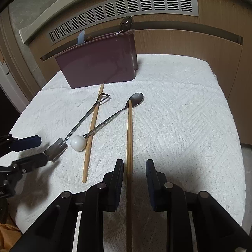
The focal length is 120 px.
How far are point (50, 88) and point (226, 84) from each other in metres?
0.615

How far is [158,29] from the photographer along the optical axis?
256 mm

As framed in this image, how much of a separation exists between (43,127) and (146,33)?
0.373 meters

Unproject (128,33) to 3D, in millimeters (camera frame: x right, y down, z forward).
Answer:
(0, -167, 166)

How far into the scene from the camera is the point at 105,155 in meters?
0.144

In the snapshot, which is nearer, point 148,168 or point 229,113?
point 148,168

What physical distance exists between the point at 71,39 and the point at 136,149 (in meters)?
0.486

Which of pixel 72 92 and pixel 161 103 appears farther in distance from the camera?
pixel 72 92

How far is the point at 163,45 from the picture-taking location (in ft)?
0.954

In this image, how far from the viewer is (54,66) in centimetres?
48.3

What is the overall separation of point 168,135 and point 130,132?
50 millimetres

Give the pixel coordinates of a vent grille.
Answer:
[125, 11]

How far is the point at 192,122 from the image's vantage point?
0.476ft

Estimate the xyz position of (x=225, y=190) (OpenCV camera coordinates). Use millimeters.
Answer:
(107, 69, 80)

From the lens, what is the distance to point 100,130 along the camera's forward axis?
0.171 m

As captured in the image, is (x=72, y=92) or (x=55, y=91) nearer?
(x=72, y=92)

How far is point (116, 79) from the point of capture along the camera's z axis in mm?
243

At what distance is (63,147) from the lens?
164mm
